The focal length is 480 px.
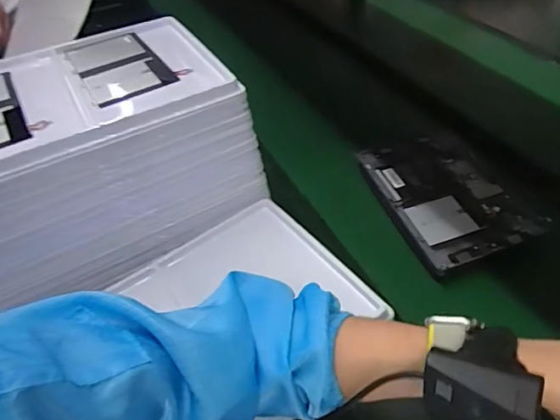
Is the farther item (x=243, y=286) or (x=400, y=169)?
(x=400, y=169)

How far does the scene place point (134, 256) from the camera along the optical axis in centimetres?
60.9

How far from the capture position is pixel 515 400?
26.5 centimetres

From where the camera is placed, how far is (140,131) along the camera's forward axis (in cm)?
52.6

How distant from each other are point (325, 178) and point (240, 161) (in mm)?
213

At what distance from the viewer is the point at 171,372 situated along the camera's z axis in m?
0.336

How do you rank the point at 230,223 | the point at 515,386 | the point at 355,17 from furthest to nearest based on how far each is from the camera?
the point at 355,17 > the point at 230,223 > the point at 515,386

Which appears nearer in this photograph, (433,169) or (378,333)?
(378,333)

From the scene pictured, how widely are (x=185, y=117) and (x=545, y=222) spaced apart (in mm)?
445

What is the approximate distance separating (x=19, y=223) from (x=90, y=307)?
0.220 m

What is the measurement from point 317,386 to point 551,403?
0.158 m

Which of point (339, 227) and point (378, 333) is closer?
point (378, 333)

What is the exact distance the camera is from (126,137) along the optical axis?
0.523 meters

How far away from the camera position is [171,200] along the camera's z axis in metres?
0.595

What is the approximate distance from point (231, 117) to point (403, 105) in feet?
1.358

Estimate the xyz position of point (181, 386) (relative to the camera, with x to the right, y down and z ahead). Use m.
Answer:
(-0.062, 0.114, 0.335)

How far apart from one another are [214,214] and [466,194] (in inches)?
13.01

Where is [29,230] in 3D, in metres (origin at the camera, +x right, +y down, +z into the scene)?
(-0.248, 0.019, 0.537)

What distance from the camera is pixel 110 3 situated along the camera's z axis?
4.129 ft

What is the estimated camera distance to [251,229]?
63.3 centimetres

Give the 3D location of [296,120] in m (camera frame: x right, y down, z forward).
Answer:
(0.030, -0.152, 0.825)

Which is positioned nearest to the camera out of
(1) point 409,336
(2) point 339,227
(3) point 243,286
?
(1) point 409,336

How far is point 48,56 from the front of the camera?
0.659 meters
